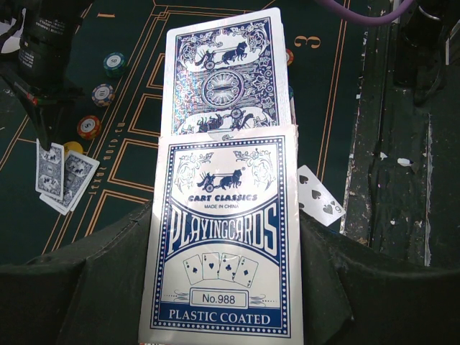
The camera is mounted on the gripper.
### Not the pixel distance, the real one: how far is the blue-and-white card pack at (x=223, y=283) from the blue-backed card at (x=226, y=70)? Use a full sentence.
Going straight from the blue-and-white card pack at (x=223, y=283) to the blue-backed card at (x=226, y=70) covers 10.0 cm.

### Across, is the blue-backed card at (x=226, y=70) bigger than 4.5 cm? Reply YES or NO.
YES

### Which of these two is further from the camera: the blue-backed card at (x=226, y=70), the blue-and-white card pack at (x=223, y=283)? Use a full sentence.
Of the pair the blue-backed card at (x=226, y=70) and the blue-and-white card pack at (x=223, y=283), the one farther out is the blue-backed card.

